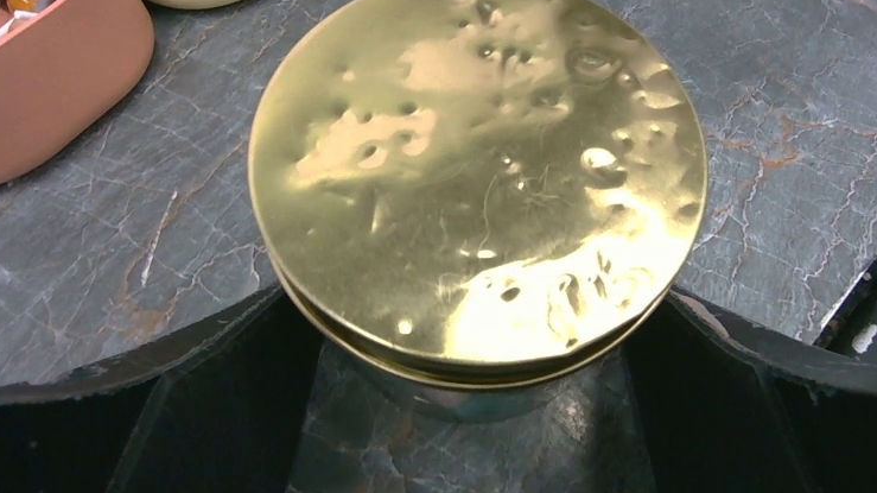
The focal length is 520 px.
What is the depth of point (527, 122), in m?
0.090
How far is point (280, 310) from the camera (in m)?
0.112
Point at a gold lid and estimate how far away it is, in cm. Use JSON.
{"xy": [478, 162], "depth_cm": 8.7}
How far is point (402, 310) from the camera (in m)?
0.076
